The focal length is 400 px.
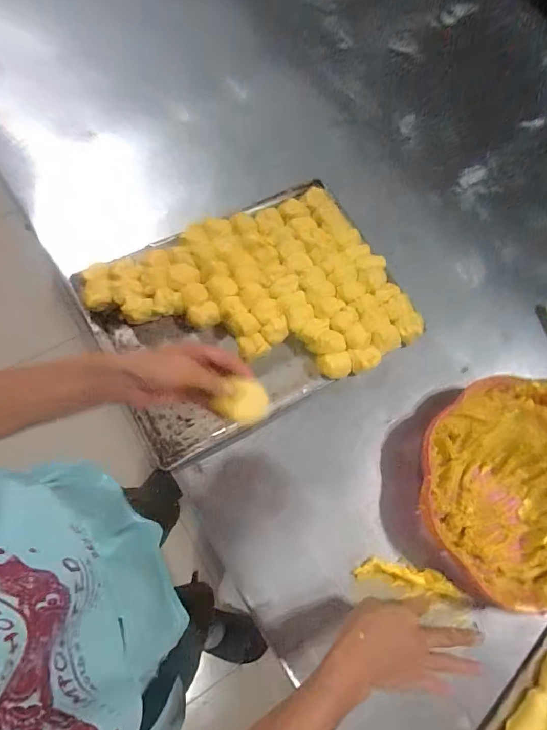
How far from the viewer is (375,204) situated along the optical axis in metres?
0.684

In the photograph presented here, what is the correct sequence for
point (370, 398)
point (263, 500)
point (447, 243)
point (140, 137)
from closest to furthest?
point (263, 500) < point (370, 398) < point (447, 243) < point (140, 137)

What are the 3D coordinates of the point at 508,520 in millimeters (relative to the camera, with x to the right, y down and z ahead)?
(326, 216, 534)

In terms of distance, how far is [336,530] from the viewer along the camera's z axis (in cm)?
52.2

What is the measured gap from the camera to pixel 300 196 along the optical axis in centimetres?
67.9

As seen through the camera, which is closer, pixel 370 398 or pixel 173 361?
pixel 173 361

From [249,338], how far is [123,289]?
192mm

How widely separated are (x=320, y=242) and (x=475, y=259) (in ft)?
0.867

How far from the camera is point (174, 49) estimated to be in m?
0.701

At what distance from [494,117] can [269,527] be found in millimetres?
814

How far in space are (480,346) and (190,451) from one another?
470 millimetres

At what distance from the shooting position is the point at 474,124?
0.748m

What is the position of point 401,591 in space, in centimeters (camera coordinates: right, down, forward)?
(16.5, 29.2, 49.6)

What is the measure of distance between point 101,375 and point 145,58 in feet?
2.255

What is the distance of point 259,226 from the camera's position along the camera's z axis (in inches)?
25.61

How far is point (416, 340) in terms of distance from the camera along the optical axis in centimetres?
63.0

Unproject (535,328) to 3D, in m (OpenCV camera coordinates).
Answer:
(0.422, -0.058, 0.638)

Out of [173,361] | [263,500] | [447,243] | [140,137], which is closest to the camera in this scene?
[173,361]

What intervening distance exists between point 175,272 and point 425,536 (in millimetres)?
519

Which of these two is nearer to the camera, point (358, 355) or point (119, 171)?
point (358, 355)

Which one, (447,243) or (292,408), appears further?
(447,243)

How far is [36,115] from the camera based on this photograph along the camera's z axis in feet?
3.353

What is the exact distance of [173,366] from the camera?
0.421 m
